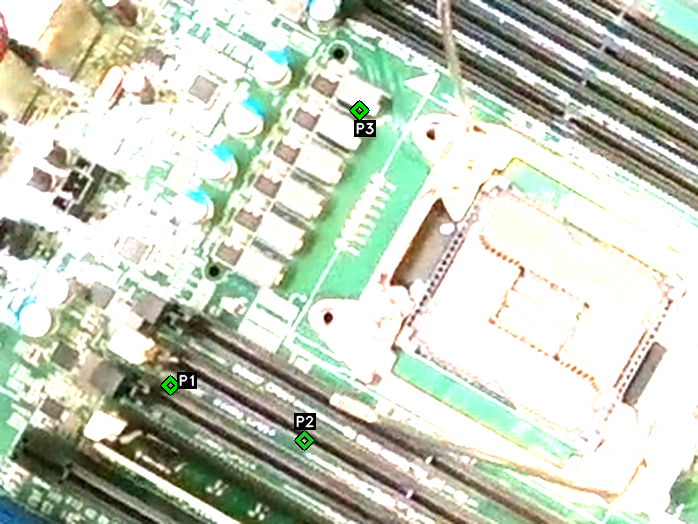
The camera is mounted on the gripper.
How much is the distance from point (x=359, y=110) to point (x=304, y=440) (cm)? 8.6 cm.
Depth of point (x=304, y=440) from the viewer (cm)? 20.3 cm.
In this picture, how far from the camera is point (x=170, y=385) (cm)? 20.5 cm.
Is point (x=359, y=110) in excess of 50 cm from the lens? Nope.
